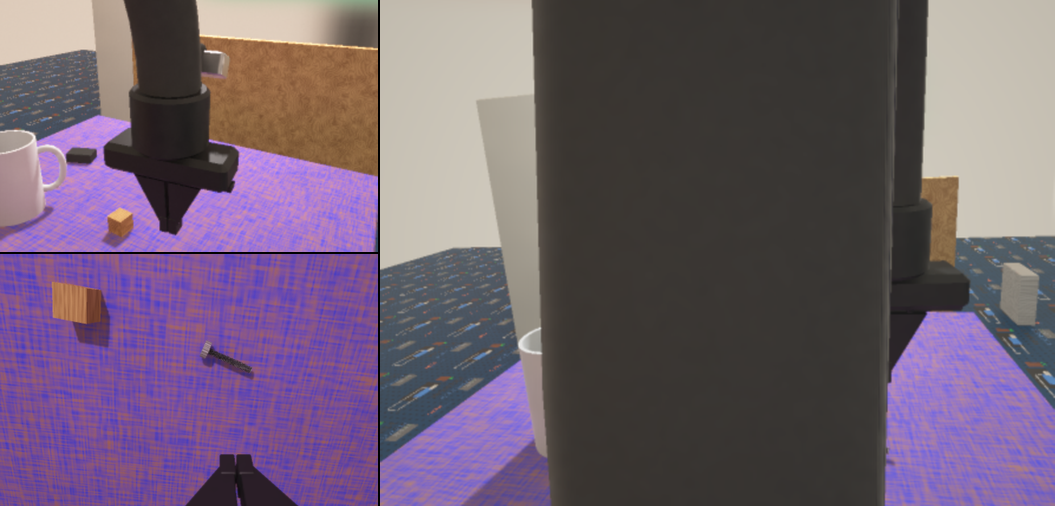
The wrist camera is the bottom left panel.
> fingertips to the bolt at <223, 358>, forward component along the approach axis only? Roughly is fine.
9 cm
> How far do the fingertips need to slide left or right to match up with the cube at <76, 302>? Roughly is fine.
left by 11 cm
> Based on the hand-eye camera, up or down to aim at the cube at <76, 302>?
up
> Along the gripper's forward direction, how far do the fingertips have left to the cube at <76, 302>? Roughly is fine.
7 cm
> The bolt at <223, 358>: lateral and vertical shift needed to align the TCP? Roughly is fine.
left by 0 cm; up by 4 cm
